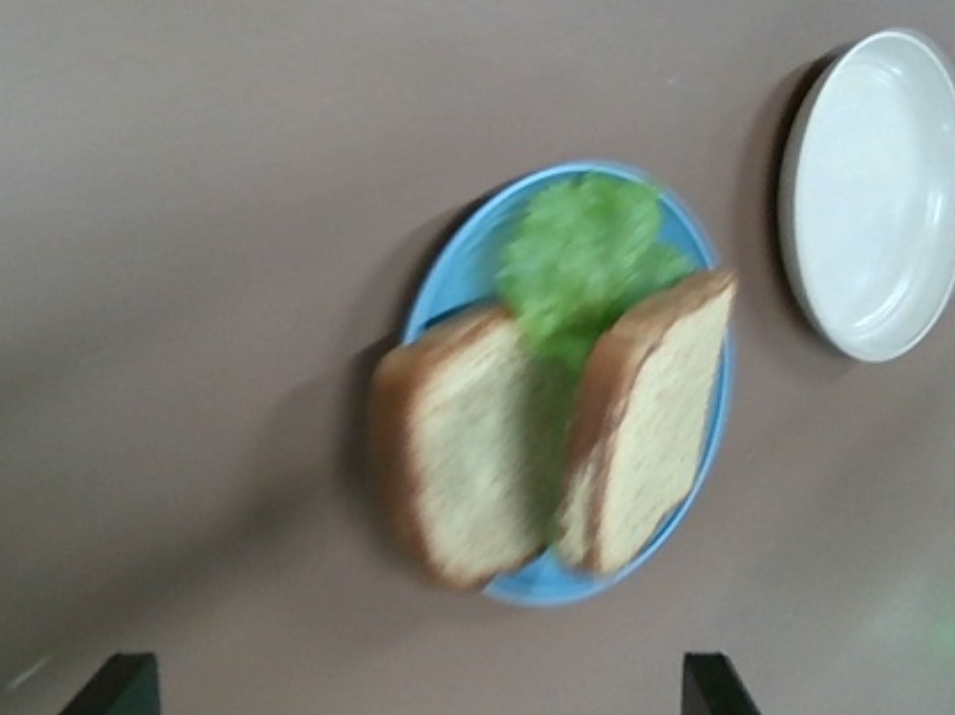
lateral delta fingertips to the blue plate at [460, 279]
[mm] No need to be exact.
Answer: 2 millimeters to the right.
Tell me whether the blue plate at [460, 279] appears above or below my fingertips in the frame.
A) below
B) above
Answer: B
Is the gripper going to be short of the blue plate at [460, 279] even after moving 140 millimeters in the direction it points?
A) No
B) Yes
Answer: B
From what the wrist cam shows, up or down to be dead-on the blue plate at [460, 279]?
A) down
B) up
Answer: B
